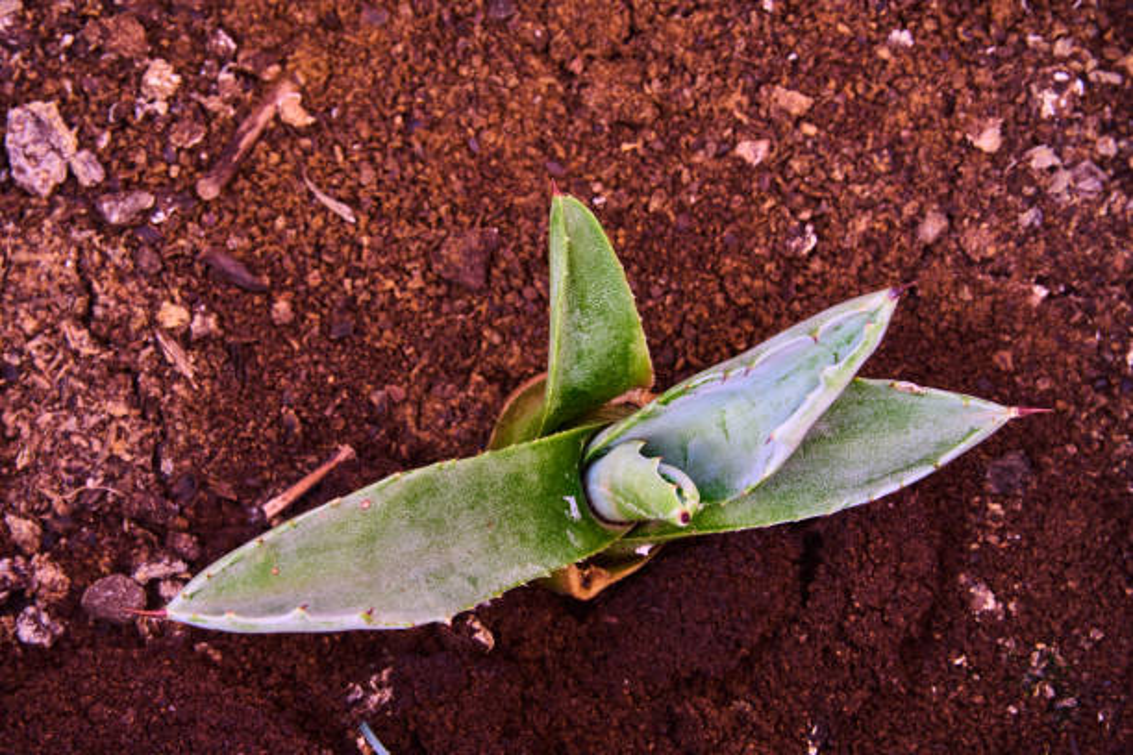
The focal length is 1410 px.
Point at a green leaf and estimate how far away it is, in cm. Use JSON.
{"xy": [408, 546], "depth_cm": 26.9}
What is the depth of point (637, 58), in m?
0.35
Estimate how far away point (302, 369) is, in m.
0.33
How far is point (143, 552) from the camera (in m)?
0.32
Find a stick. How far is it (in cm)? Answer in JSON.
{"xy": [245, 139], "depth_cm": 33.8}
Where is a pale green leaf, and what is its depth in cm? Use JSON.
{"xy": [852, 457], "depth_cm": 28.1}
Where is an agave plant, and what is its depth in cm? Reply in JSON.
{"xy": [600, 469], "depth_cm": 27.5}
